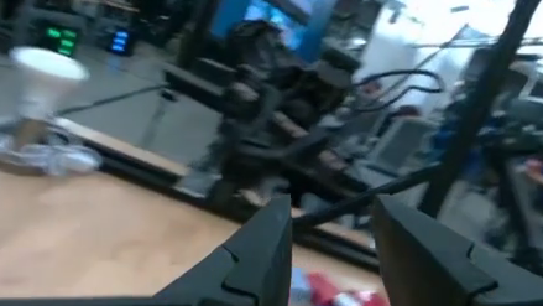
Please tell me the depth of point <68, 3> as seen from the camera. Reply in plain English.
It's 463.1 cm away.
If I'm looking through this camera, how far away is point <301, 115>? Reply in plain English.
About 49.6 cm from the camera.
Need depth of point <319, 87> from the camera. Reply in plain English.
The depth is 49.3 cm.
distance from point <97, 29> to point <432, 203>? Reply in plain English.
It's about 534.0 cm.
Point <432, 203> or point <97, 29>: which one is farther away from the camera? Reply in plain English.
Point <97, 29>.
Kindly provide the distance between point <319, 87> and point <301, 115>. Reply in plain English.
Somewhere around 4.2 cm.
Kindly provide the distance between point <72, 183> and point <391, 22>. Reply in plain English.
About 447.5 cm apart.
